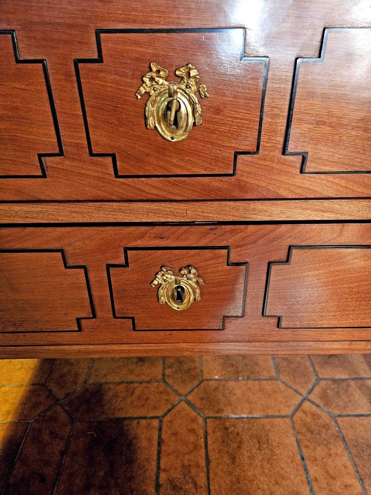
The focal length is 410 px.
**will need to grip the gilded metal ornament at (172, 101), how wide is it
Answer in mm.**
78 millimetres

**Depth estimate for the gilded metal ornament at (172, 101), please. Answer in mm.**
446 millimetres

